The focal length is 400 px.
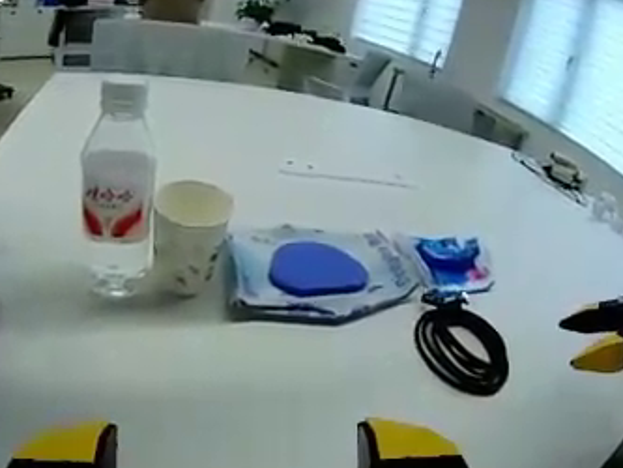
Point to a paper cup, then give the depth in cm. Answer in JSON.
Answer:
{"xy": [191, 236], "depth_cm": 28.0}

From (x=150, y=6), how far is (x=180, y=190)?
103.80 inches

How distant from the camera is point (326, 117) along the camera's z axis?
1.00 metres

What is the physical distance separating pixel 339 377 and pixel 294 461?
86 millimetres

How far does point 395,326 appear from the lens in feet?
1.23

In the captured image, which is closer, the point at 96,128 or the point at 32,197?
the point at 96,128

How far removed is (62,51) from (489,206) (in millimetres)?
2623

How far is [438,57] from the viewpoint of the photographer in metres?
3.09

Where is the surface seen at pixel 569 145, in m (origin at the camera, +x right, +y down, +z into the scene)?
(1.805, -0.612, 2.247)

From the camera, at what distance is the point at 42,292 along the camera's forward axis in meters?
0.27

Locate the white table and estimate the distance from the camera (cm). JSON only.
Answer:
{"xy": [246, 425], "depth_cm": 23.7}

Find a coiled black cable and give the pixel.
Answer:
(463, 345)

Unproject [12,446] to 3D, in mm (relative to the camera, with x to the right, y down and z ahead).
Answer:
(-172, 128, 159)

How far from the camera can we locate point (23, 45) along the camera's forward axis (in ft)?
11.51

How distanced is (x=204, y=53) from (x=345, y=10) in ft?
12.76

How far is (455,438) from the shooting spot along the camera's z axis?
27.6 cm

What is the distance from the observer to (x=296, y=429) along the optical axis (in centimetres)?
24.7

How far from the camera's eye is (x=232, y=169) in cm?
56.6

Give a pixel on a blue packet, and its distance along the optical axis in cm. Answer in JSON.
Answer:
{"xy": [448, 259], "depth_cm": 47.7}

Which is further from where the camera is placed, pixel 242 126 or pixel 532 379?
pixel 242 126

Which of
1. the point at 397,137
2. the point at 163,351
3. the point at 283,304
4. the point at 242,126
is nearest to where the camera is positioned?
the point at 163,351

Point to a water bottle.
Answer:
(118,191)
